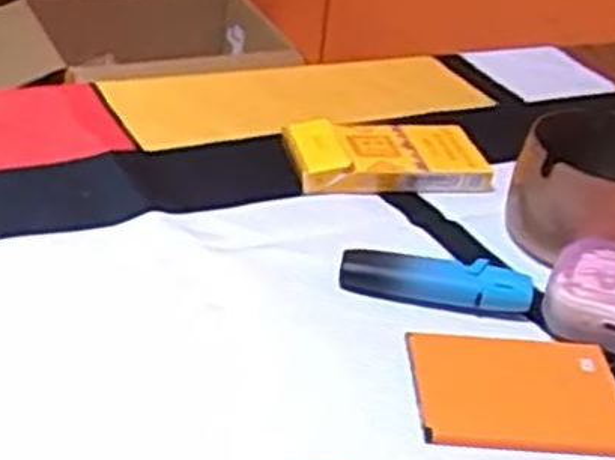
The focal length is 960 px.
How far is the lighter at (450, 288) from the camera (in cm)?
42.5
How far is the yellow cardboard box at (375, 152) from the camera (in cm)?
51.8
